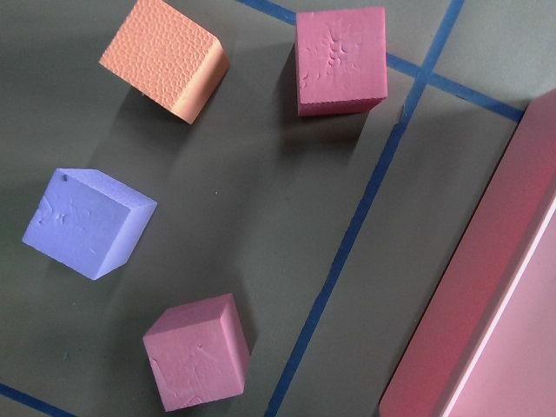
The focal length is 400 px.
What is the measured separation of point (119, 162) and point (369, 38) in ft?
0.728

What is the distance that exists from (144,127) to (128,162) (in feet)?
0.107

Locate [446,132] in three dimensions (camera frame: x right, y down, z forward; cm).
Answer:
(13.9, -6.2, 33.3)

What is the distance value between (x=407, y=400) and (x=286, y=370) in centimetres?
10.2

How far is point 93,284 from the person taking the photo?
1.146 feet

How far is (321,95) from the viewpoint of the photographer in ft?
0.911

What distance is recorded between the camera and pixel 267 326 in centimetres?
34.8

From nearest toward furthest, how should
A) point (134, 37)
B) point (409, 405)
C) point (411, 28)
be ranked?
point (134, 37), point (409, 405), point (411, 28)

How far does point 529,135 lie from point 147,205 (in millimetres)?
300

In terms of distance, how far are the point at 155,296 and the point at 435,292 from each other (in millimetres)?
240

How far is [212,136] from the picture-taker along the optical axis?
0.338 m

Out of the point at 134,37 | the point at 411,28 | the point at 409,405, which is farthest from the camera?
the point at 411,28

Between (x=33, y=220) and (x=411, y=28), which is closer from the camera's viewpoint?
(x=33, y=220)

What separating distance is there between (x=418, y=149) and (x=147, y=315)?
27.2cm

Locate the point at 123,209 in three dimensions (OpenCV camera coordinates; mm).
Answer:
(-111, 2, 286)

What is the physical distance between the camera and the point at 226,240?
344 mm

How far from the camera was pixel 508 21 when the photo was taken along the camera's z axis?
0.325 m

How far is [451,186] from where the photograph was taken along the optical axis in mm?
336

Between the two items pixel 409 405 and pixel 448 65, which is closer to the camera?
pixel 409 405

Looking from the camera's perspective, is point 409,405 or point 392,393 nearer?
point 409,405

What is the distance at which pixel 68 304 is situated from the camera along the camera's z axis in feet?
1.152

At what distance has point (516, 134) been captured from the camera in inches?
12.85

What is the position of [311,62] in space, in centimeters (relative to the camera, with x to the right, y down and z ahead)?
(2.2, -9.9, 27.6)
